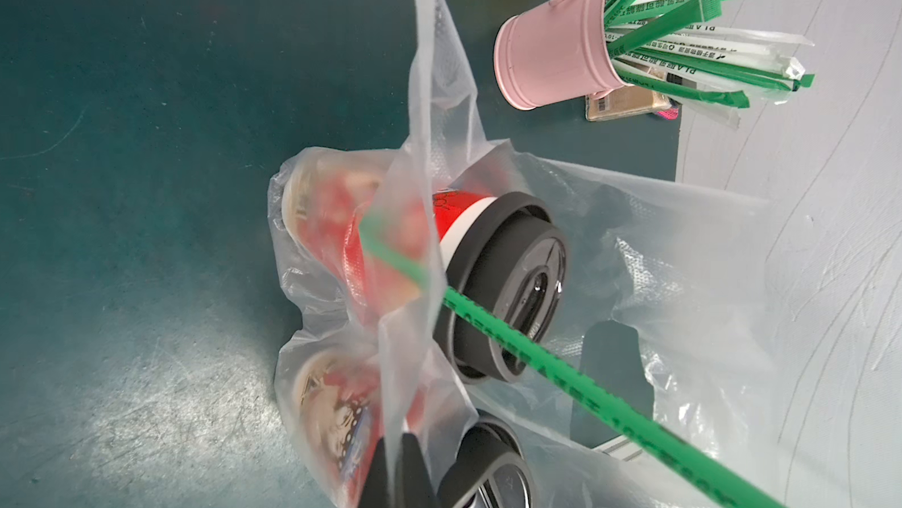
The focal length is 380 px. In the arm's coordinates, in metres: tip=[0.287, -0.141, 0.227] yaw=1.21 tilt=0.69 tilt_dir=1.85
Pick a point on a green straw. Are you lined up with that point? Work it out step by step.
Green straw: at (702, 8)
Spot straight below the gripper: (230, 303)
Error right in the picture ≈ 0.300 m
Error up in the picture ≈ 0.197 m
Picture right, in the arm's axes = (cos(yaw), sin(yaw)) = (cos(1.21), sin(1.21)) = (0.353, 0.936)
Picture up, in the arm's axes = (-sin(yaw), cos(yaw)) = (-0.936, 0.353)
Move = error right × picture right + error up × picture up = 0.300 × (0.353, 0.936) + 0.197 × (-0.936, 0.353) = (-0.078, 0.350) m
Target = tip + move = (0.287, -0.141) + (-0.078, 0.350) = (0.209, 0.209) m
Length of the move = √((-0.078)² + 0.350²) = 0.359 m
Lined up (within 0.02 m)? 0.359 ≥ 0.02, so no
